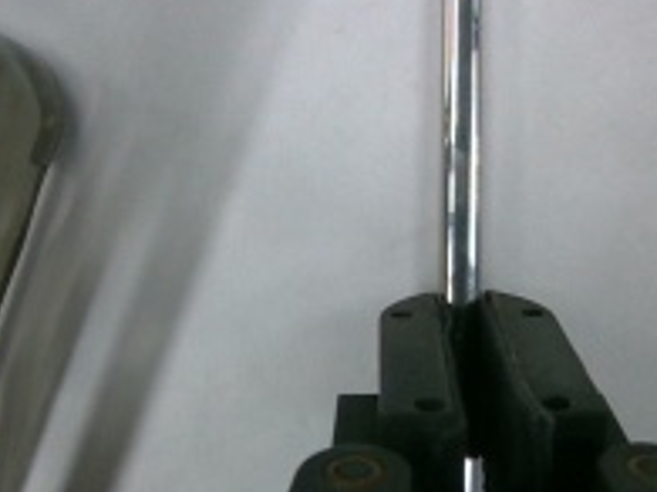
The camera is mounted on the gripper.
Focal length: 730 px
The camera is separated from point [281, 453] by 11.2cm.
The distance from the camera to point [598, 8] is 10.5cm.
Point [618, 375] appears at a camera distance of 10.6cm.
